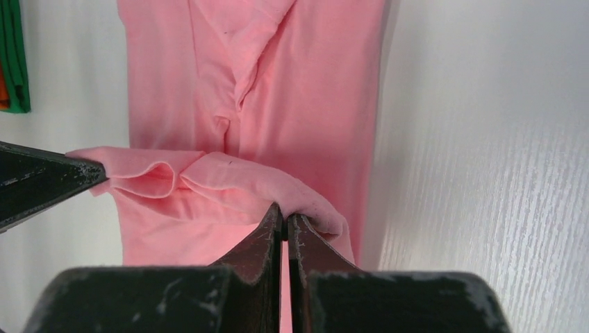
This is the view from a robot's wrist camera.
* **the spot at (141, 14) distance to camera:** 248mm
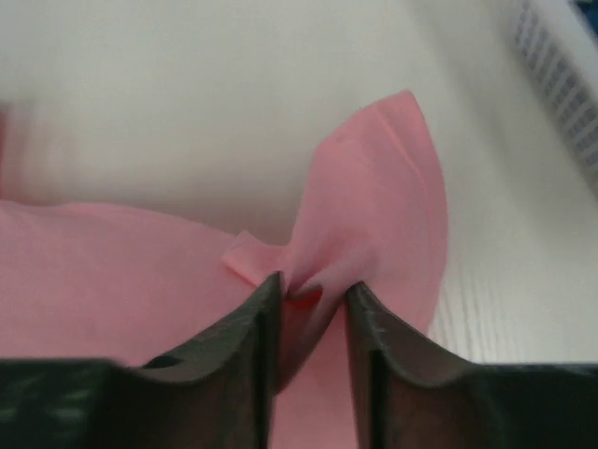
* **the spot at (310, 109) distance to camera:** 307mm
